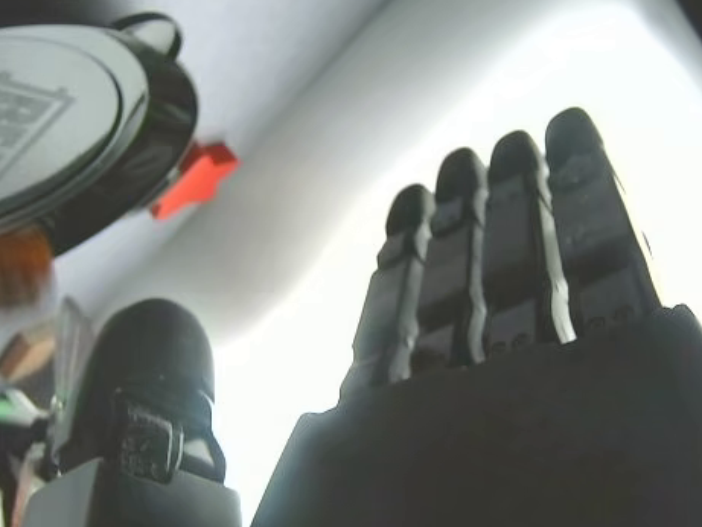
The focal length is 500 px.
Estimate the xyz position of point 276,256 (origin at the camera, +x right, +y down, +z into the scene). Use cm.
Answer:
(-5.6, -0.5, 39.4)

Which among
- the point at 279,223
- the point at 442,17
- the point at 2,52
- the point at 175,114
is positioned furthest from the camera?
the point at 279,223

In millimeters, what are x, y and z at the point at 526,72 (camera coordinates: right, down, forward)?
(106, -115, 300)

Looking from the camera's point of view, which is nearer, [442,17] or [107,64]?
[107,64]

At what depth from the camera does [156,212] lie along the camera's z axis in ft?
1.050

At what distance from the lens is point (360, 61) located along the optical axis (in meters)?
0.327

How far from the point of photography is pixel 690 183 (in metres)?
0.298

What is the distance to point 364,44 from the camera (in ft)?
1.062

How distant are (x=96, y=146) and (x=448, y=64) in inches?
7.86

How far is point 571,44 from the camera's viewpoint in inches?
11.44

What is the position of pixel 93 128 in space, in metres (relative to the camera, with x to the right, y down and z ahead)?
(-0.110, -0.058, 0.233)

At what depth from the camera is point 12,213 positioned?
0.248 m

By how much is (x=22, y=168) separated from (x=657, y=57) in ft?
1.088

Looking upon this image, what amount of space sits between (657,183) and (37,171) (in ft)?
1.100

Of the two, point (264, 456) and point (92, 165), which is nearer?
point (92, 165)

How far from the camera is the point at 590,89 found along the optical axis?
0.295 m

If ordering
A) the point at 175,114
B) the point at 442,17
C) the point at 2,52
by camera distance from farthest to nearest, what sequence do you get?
the point at 442,17, the point at 175,114, the point at 2,52

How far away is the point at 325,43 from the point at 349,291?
0.170m

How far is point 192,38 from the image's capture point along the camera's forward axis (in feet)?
0.744

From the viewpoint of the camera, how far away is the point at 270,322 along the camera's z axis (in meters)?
0.417

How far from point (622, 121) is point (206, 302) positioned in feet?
1.104

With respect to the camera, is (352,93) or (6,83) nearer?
(6,83)

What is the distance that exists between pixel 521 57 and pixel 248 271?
0.816 feet
